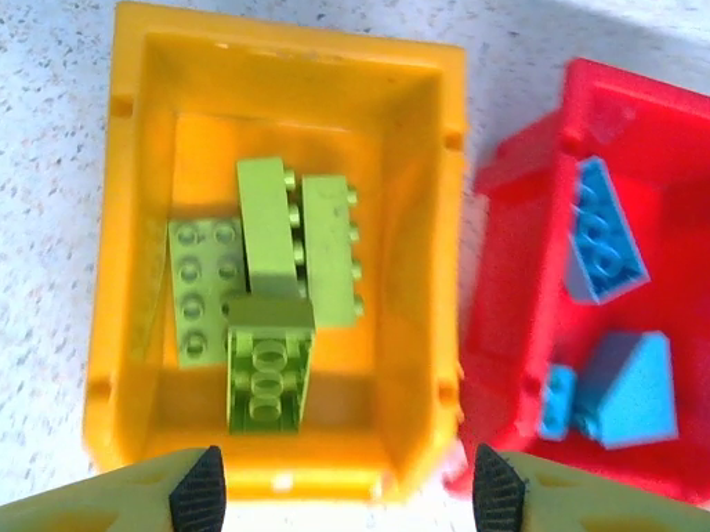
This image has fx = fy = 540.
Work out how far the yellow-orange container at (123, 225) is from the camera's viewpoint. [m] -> The camera is 0.167 meters from the yellow-orange container at (123, 225).
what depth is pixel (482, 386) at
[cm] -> Roughly 22.6 centimeters.
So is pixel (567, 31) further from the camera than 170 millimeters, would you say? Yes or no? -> Yes
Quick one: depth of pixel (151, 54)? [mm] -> That's 178 millimeters.
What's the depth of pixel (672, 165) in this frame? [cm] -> I'd estimate 26.3 centimeters.
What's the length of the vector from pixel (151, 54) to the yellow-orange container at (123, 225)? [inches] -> Just about 2.3 inches.
